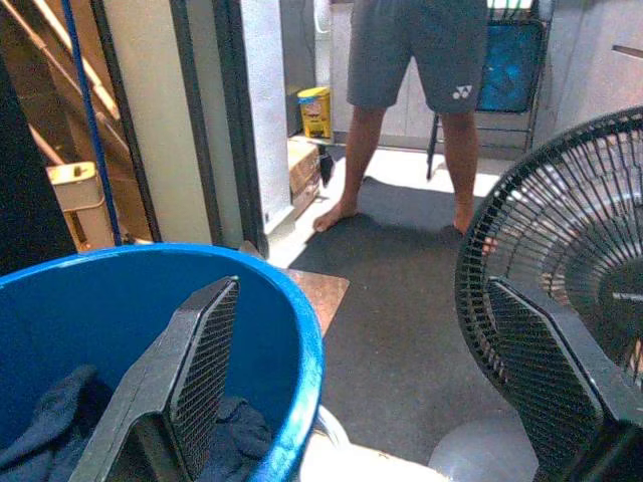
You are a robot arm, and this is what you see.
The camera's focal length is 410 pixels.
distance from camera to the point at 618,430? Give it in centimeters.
6.7 cm from the camera.
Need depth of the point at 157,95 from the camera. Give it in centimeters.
Its depth is about 99.5 cm.
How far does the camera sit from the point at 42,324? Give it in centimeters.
Somewhere near 33.7 cm.
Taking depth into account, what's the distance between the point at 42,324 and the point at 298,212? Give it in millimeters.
Approximately 1223 mm.
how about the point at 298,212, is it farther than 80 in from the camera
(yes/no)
No.
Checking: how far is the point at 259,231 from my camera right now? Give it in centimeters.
I'd say 123.9 cm.
